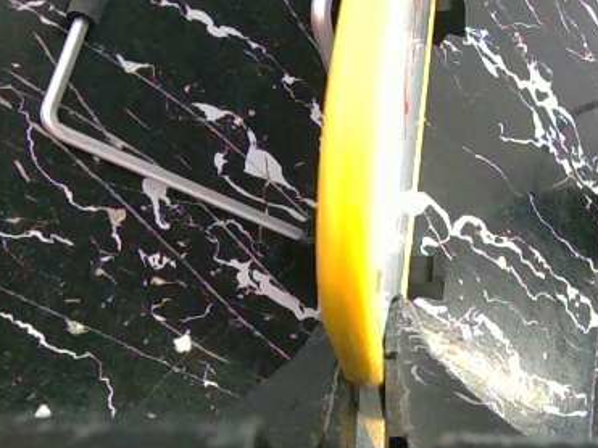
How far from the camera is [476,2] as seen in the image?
388 mm

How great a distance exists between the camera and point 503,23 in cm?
40.3

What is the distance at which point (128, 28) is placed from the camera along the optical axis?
0.797 feet

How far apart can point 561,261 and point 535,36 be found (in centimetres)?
16.2

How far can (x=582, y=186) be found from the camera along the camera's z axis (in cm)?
41.5

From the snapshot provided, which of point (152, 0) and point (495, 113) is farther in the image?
point (495, 113)

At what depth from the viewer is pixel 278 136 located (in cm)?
27.1

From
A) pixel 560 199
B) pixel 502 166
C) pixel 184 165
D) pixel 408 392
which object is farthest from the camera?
pixel 560 199

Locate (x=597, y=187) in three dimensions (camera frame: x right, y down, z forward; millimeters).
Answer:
(213, -26, 427)

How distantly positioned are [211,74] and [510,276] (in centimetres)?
19.6

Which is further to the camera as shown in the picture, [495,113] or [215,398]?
[495,113]

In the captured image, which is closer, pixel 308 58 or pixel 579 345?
pixel 308 58

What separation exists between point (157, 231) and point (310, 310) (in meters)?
0.070

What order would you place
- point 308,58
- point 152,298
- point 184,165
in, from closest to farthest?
point 152,298, point 184,165, point 308,58

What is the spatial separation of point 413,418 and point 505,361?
0.259 m

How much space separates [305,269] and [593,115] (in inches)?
11.98

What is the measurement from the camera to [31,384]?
0.194 meters

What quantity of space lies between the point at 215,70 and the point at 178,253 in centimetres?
7.9

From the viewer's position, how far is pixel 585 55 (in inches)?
18.32

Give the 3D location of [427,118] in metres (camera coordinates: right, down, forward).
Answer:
(0.069, -0.057, 0.333)

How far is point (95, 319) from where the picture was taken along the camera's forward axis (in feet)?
0.689

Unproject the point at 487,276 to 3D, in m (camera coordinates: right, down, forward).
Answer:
(0.102, 0.028, 0.330)

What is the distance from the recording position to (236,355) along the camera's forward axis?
0.234 metres
